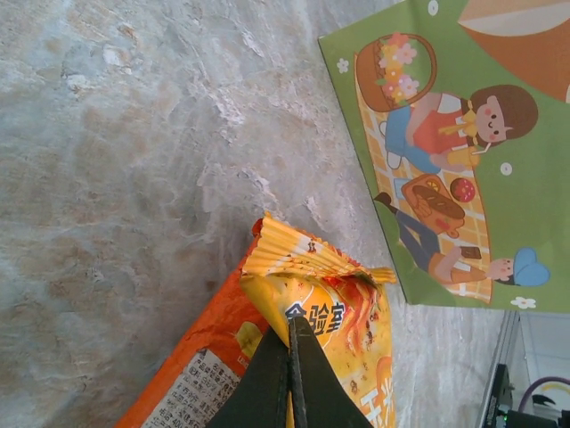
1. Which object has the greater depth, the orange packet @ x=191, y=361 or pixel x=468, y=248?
pixel x=468, y=248
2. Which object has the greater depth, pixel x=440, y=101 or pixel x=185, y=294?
pixel x=440, y=101
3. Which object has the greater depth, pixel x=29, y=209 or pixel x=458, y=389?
pixel x=458, y=389
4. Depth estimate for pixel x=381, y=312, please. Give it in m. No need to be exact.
0.15 m
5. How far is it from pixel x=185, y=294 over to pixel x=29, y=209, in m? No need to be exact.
0.06 m
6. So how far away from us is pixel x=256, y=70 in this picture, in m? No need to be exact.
0.17 m
